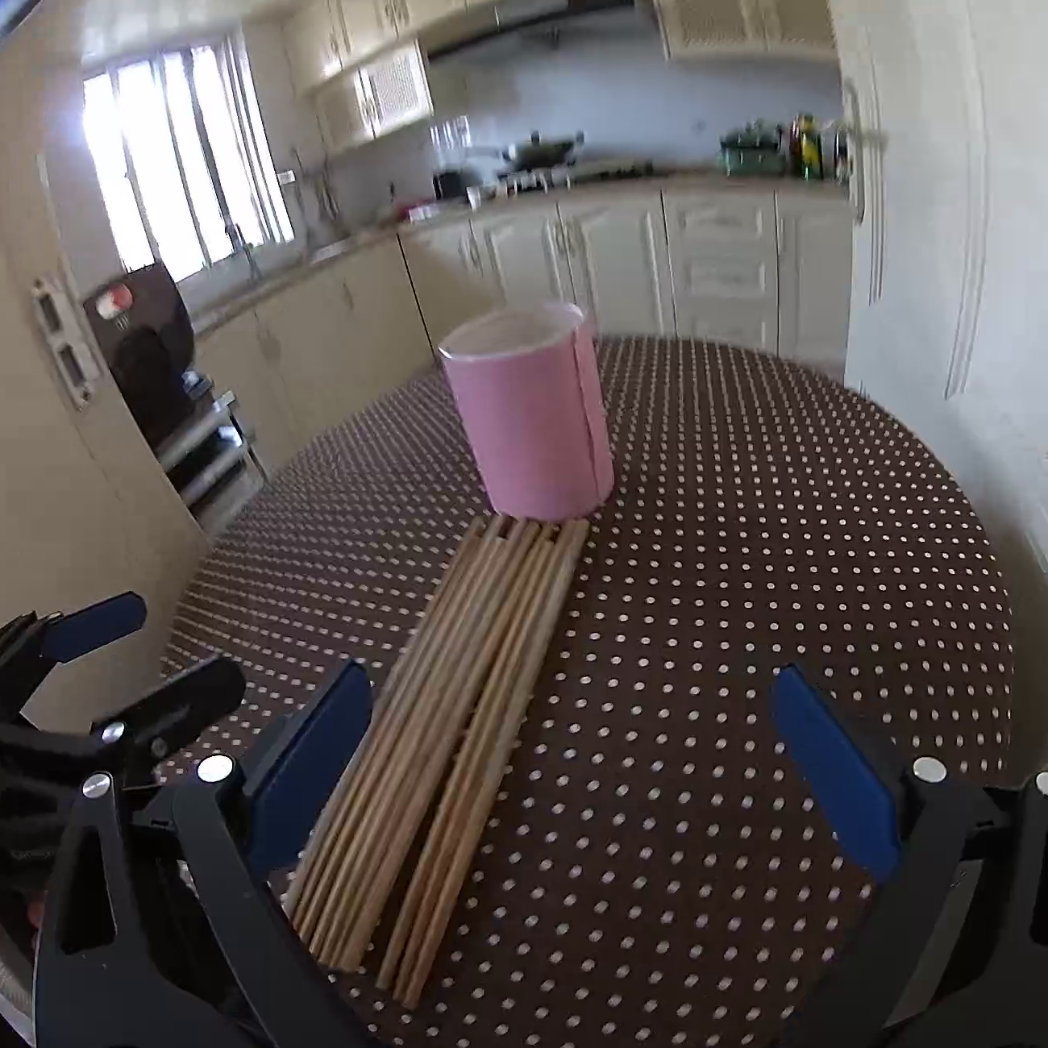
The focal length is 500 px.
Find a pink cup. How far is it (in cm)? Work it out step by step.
Location: (529, 420)
Edge pixels: (463, 426), (603, 404)
Apparent span = √((603 - 463)² + (426 - 404)²) = 142 px
Physical span ≈ 7.6 cm
Depth = focal length · physical span / apparent span = 500 · 7.6 / 142 = 26.8 cm
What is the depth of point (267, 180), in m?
1.544
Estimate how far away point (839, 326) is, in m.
1.447
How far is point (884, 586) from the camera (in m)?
0.214
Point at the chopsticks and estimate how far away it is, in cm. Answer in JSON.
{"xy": [453, 692], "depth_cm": 21.3}
